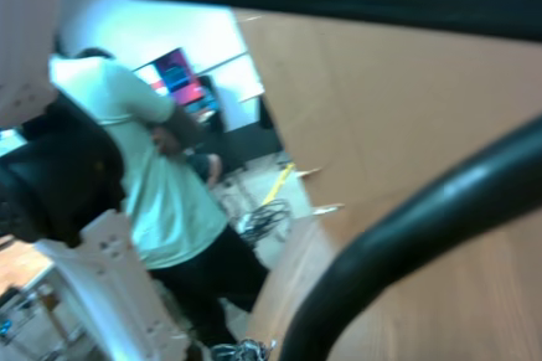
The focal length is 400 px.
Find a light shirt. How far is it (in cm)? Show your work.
Position in the image: (179, 221)
Endpoints: (96, 57), (194, 255)
Size in pixels = √((194 - 96)² + (255 - 57)²) = 221 px
Real size ≈ 60.0 cm
Depth = focal length · real size / size in pixels = 400 · 60.0 / 221 = 108.6 cm
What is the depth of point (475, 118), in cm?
77.3
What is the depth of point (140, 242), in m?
1.194
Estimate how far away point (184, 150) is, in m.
1.229
